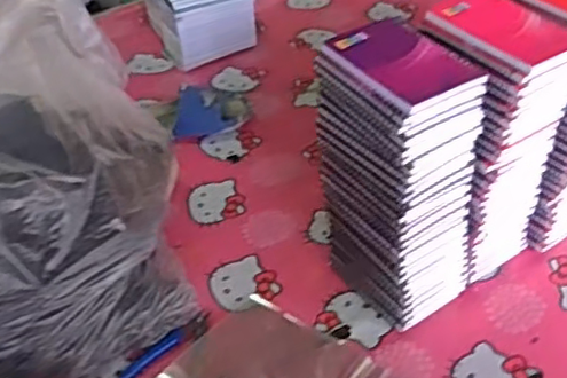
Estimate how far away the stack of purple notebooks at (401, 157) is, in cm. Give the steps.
Edge pixels: (397, 21), (397, 329)
True size ≈ 31.3 cm
Apparent size = 329 - 21 = 308 px
Focal length ≈ 720 px
Depth = focal length × true size / apparent size = 720 × 31.3 / 308 = 73.2 cm
